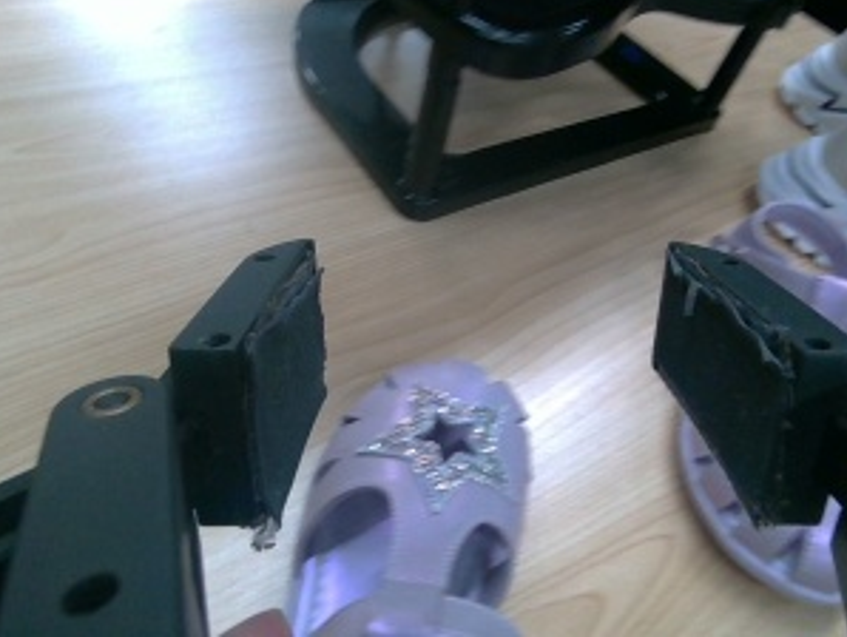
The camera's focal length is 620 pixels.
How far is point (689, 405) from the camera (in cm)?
10.0
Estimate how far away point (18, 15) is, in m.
0.349
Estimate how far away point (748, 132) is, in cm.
44.6
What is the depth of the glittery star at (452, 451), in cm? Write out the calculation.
Physical size ≈ 3.5 cm
Edge pixels: (408, 416), (499, 489)
Size in pixels = √((499 - 408)² + (489 - 416)²) = 117 px
Distance from the camera = focal length × physical size / size in pixels = 620 × 3.5 / 117 = 18.5 cm
